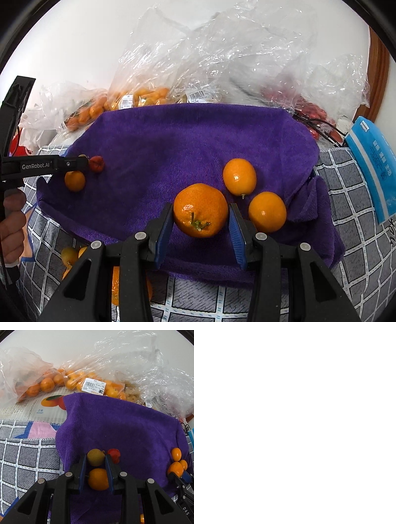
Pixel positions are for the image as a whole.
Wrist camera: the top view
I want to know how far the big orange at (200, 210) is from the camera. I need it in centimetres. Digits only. 9.9
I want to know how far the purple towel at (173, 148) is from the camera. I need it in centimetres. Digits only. 19.8
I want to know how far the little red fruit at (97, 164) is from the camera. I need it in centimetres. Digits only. 17.3
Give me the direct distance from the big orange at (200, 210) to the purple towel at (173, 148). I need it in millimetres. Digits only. 118
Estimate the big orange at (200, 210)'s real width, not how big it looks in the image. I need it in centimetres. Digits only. 4.0
